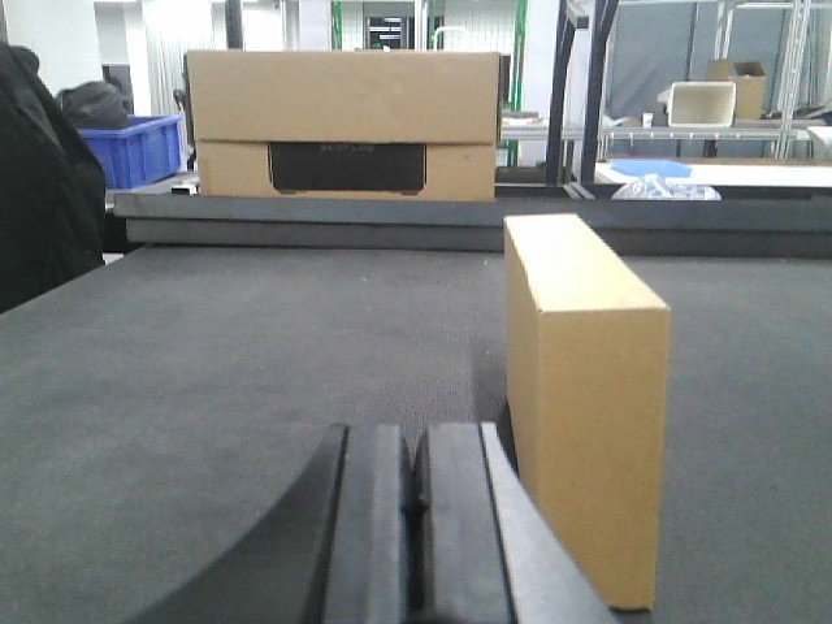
When the blue crate at pixel [131, 144] is dragged toward the photo's centre, which side of it leads, left or right? Format: JSON
Answer:
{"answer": "right"}
Compared with the spot now at the image centre, does the blue crate at pixel [131, 144] slip out of the picture earlier or later when the camera turns left? Format: JSON
Answer:
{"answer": "later"}
